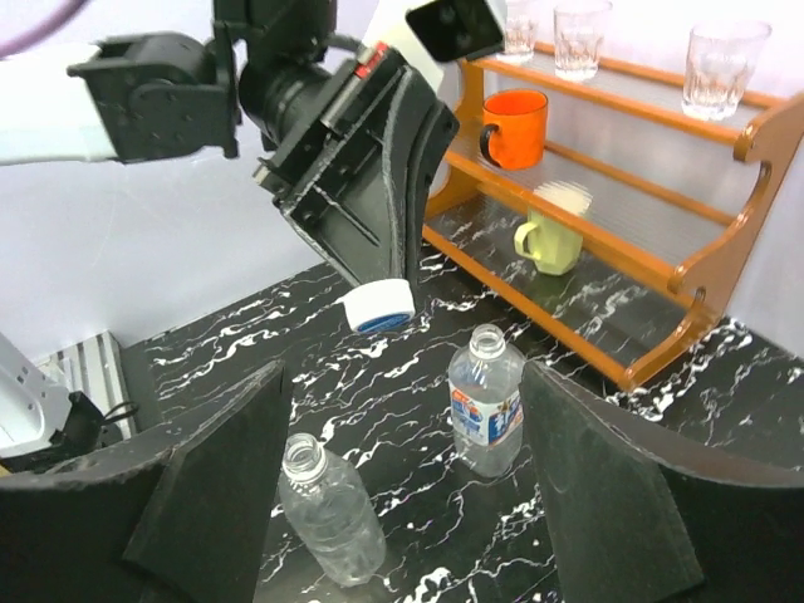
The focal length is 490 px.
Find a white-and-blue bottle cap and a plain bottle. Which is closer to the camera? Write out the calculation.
White-and-blue bottle cap: at (378, 308), depth ≈ 20.9 cm
Plain bottle: at (333, 515), depth ≈ 37.4 cm
Comparison: 20.9 < 37.4
Answer: white-and-blue bottle cap
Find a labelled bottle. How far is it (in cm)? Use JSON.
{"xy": [486, 407], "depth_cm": 44.2}
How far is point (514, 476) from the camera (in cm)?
53.3
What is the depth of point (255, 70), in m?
0.292
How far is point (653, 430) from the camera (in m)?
0.090
